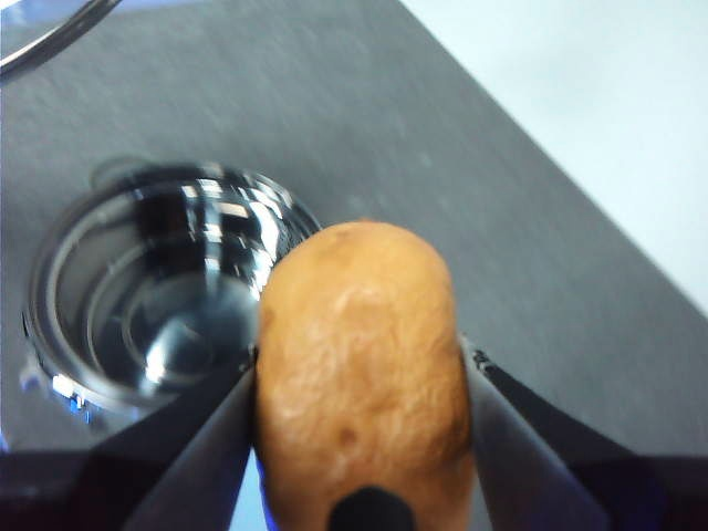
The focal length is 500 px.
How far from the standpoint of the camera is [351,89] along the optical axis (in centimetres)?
78.4

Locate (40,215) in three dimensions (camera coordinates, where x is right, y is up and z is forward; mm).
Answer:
(-356, 54, 552)

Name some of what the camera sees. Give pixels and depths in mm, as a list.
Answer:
- brown-orange potato [354, 321]: 103 mm
- open steamer [156, 311]: 510 mm

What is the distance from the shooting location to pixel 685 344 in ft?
2.189

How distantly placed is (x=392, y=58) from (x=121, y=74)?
425 millimetres

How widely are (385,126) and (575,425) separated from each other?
707 millimetres

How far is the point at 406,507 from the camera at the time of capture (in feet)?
0.279

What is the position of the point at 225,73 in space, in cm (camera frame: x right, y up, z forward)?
(-20.3, 28.1, 73.7)

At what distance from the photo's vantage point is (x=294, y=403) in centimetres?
10.2

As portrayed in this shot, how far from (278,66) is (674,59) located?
0.541 metres

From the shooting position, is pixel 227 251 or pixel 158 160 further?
pixel 158 160

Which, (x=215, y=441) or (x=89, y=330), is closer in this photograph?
(x=215, y=441)

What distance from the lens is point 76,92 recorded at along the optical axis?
0.654 meters

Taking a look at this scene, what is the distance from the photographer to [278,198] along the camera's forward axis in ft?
1.514

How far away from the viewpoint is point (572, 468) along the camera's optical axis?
7.8 centimetres

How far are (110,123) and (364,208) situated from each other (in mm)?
343

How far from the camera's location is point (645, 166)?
69.9 cm

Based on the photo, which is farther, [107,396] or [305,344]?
[107,396]
